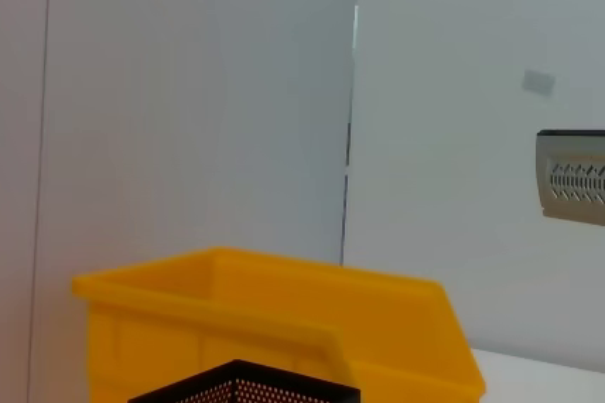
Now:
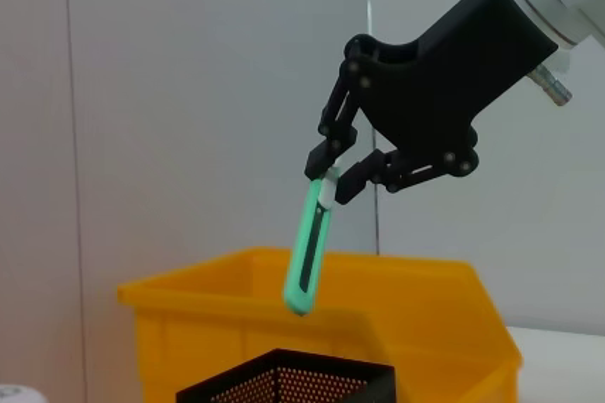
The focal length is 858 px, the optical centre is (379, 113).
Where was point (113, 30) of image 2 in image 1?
[93, 10]
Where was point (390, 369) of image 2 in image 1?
[356, 392]
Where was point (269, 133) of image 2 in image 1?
[243, 131]
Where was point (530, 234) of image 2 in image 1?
[498, 255]
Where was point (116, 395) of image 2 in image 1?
[61, 390]
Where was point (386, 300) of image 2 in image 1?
[351, 314]
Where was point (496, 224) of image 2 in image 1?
[465, 242]
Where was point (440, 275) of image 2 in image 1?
[409, 293]
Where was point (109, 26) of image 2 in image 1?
[89, 6]
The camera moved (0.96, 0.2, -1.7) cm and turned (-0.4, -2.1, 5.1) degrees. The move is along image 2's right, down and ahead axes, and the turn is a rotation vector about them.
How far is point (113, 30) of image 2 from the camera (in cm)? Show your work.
Same point in image 1: (93, 10)
Lens distortion: small
Corrected for the turn = (93, 10) rotated by (0.4, 2.1, -5.1) degrees = (119, 29)
Parallax in x = 119 - 113 = 6 px, too small to triangulate
Estimated depth ≈ 59.9 cm
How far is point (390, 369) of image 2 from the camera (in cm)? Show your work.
Same point in image 1: (356, 392)
Lens distortion: small
Corrected for the turn = (356, 392) rotated by (0.4, 2.1, -5.1) degrees = (412, 385)
Parallax in x = 412 - 390 = 22 px
Pixels from centre = 412 - 379 = 33 px
Depth = (focal length * move right - pixels from centre * move ahead) / parallax = (858 * 0.96 - 33 * (-1.7)) / 22 = (823.68 - (-56.1)) / 22 = 879.78 / 22 = 40.0 cm
